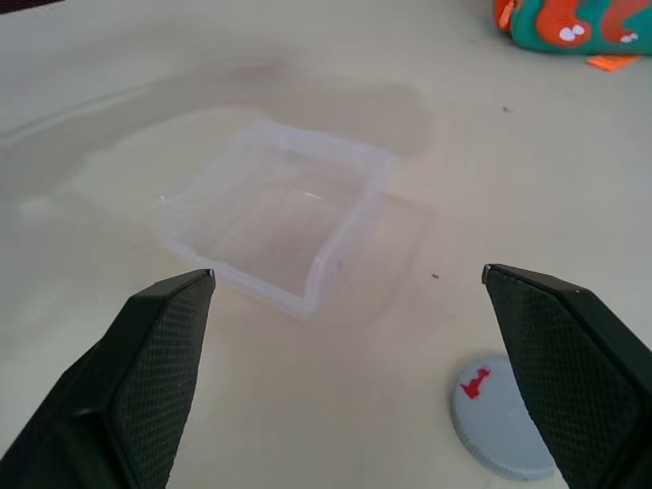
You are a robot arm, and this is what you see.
Measured from the camera, the closer of pixel <508, 50> and pixel <592, 458> is pixel <592, 458>.
Along the camera's viewing axis, pixel <583, 432> is 66mm out.
From the lens, pixel <418, 288> is about 234mm away.
Pixel <602, 75> and pixel <142, 444> sit about 512mm from each other.
Looking through the camera, pixel <602, 75> is about 410mm away.
